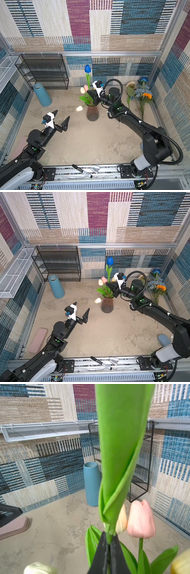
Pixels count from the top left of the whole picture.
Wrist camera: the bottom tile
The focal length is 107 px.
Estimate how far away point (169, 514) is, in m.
0.497
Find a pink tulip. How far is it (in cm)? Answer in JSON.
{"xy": [140, 520], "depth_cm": 12.7}
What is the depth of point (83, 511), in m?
0.561
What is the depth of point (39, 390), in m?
0.495
